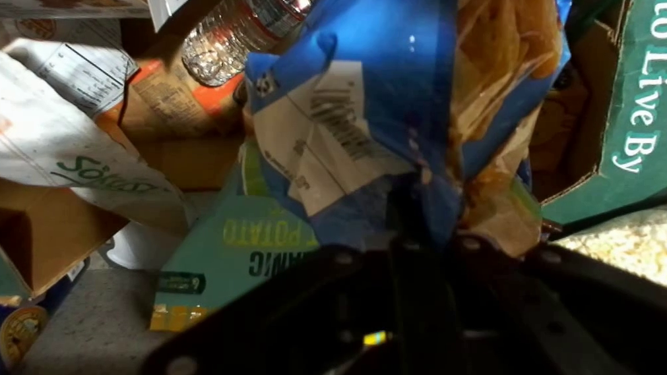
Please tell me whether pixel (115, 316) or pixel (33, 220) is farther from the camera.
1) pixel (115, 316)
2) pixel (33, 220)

1)

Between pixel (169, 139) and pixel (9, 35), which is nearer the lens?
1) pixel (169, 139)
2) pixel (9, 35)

2)

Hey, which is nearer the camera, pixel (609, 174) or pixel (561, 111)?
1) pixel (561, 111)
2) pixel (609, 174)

2)

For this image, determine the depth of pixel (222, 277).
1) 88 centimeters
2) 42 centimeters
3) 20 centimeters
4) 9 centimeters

2)

